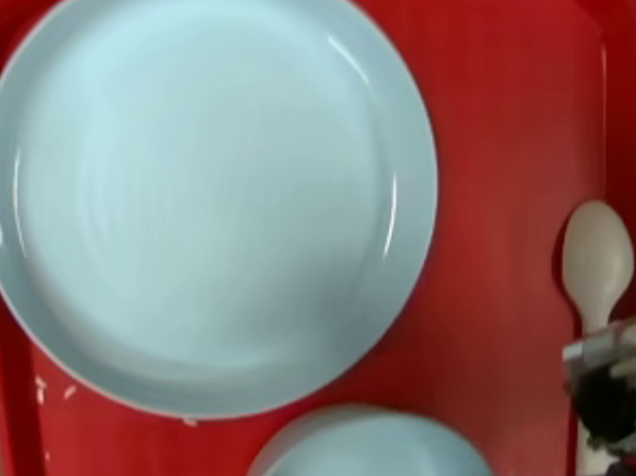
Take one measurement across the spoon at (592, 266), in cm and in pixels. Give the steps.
Real size: about 3.4 cm
Endpoints: (561, 266), (632, 266)
Size in the image = 632 - 561 = 71 px
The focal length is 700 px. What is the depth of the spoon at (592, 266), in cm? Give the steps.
Distance from the camera = focal length * real size / size in the image = 700 * 3.4 / 71 = 33.5 cm
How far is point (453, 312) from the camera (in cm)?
33.0
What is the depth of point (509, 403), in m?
0.342
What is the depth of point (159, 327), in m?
0.299
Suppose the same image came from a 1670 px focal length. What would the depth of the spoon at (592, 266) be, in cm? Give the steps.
Distance from the camera = focal length * real size / size in the image = 1670 * 3.4 / 71 = 80.0 cm
